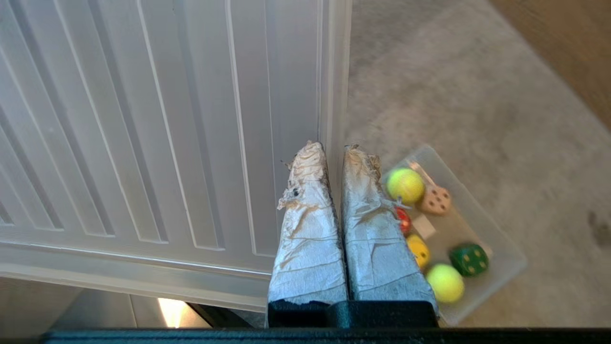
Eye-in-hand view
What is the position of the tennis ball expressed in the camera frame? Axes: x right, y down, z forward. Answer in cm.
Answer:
(24.7, 18.5, 54.7)
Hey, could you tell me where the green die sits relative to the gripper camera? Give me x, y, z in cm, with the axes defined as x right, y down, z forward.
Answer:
(29.7, 14.6, 56.2)
